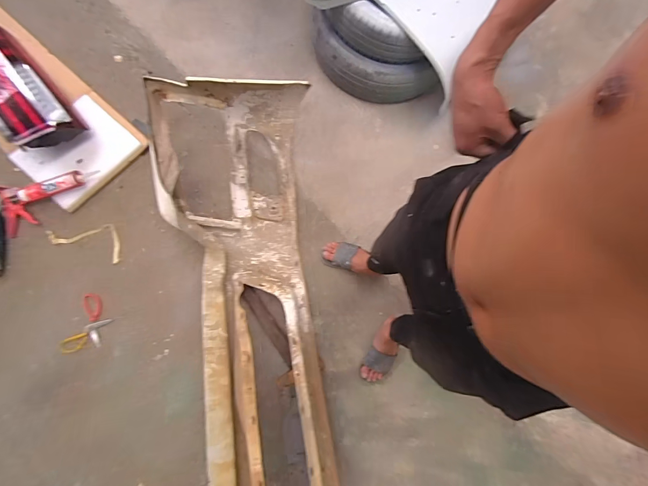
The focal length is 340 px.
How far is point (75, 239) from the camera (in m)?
1.331
